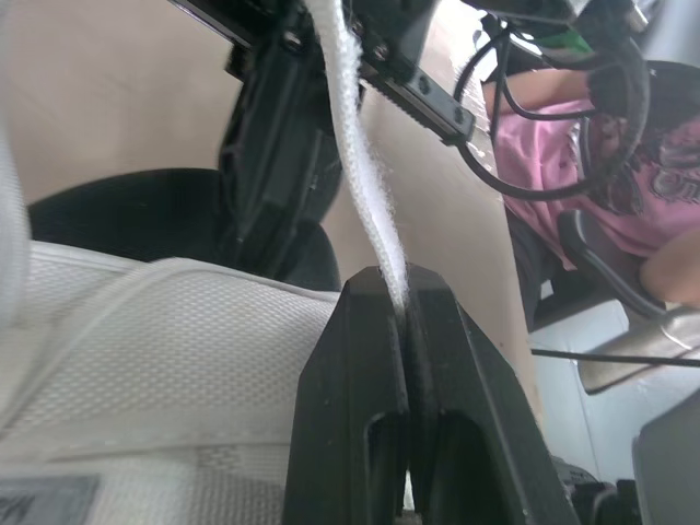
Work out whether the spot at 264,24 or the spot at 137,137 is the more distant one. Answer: It would be the spot at 137,137.
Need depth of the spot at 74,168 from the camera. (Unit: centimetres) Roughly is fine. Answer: Approximately 14 cm.
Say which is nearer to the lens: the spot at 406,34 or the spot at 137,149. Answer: Looks like the spot at 406,34.
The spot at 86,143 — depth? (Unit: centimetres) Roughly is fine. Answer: I'd estimate 15 cm.
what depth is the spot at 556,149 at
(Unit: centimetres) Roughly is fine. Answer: Maybe 77 cm.
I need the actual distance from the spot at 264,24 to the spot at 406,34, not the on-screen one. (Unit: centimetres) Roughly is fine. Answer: Looks like 4 cm.
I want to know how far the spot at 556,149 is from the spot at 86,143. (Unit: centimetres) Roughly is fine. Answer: About 79 cm apart.
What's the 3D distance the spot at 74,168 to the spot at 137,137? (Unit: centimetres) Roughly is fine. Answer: Close to 3 cm.
